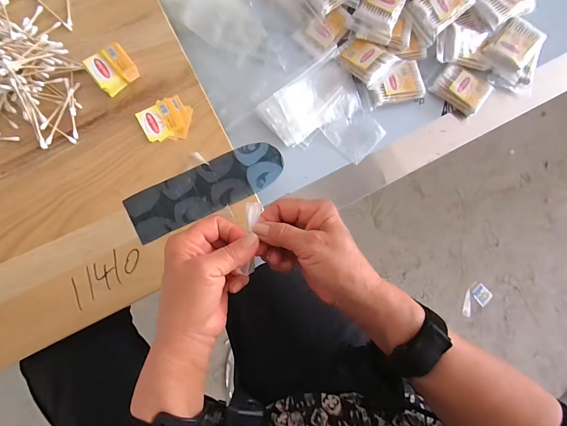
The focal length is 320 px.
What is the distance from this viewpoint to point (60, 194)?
14.19 inches

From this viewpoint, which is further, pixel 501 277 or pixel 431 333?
pixel 501 277

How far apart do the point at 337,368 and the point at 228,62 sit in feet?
1.38

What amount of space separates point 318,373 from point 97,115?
1.321 feet

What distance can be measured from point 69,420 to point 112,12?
481 millimetres

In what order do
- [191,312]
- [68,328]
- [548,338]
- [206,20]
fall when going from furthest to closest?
[548,338] > [206,20] > [68,328] > [191,312]

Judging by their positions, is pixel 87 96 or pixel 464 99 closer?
pixel 87 96

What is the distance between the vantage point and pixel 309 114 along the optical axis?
436mm

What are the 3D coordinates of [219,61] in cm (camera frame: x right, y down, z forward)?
(-9.2, -21.6, 43.8)

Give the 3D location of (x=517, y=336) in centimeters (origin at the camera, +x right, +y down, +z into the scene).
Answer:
(65.4, 34.4, 92.9)

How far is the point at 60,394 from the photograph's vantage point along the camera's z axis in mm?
337

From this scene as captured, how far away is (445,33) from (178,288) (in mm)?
488

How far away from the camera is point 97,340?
347mm

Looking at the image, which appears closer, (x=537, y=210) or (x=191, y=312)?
(x=191, y=312)

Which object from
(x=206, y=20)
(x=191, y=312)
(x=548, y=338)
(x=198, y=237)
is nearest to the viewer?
(x=191, y=312)

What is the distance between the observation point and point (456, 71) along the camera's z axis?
46.3cm

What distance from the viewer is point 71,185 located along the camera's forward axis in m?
0.36

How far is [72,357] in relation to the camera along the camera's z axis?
1.123 feet

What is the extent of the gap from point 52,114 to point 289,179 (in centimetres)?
30.1

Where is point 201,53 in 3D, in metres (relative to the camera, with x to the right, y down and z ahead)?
(-0.116, -0.225, 0.431)

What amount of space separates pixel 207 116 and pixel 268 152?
88mm

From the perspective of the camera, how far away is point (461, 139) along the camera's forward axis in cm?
48.2

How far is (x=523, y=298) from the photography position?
3.110ft
